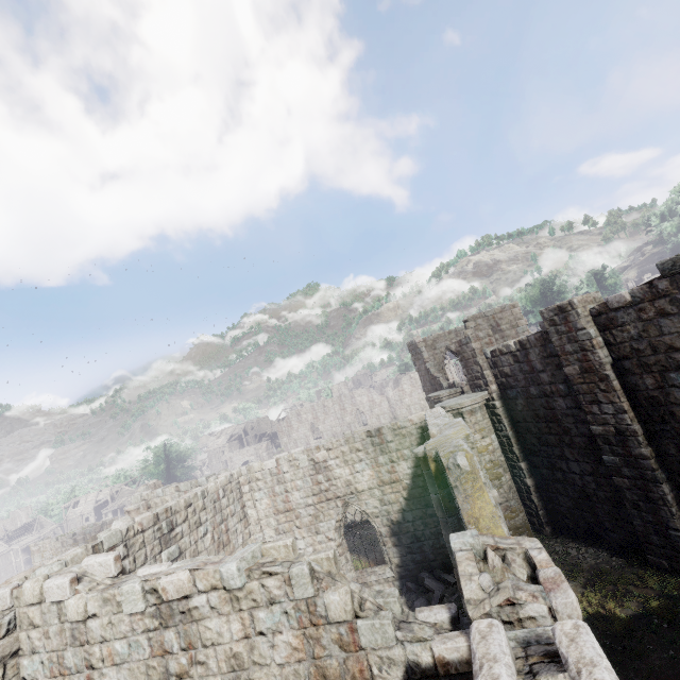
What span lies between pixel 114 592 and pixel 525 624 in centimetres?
670

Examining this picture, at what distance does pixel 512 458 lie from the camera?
14453 millimetres

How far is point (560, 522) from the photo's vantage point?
13438mm

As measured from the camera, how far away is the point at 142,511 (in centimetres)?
1667

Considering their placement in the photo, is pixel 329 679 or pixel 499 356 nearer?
pixel 329 679

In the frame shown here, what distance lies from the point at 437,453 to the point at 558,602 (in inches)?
198

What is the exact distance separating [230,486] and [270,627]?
1032 cm

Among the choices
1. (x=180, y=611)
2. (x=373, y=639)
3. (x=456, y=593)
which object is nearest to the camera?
(x=373, y=639)

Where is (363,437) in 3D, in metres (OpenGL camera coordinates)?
(1.04, -4.22, -14.76)

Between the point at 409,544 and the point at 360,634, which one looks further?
the point at 409,544

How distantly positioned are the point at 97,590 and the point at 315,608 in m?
4.28

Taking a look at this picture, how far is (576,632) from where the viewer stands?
217cm

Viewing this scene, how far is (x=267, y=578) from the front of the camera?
5.53 meters

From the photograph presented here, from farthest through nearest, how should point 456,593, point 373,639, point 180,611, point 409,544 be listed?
point 409,544, point 456,593, point 180,611, point 373,639

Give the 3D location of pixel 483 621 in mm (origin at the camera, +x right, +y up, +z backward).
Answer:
(1043, -2036, -2463)

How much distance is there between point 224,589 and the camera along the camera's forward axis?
5590 millimetres

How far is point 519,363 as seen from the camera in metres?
13.5

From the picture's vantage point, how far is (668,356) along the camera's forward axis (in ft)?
29.4

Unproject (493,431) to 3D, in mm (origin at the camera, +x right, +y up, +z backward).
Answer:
(6555, -3924, -14516)

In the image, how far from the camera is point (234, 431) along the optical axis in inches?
2788

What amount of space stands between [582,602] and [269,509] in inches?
461

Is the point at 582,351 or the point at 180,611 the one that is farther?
the point at 582,351

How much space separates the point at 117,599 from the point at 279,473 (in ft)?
31.7
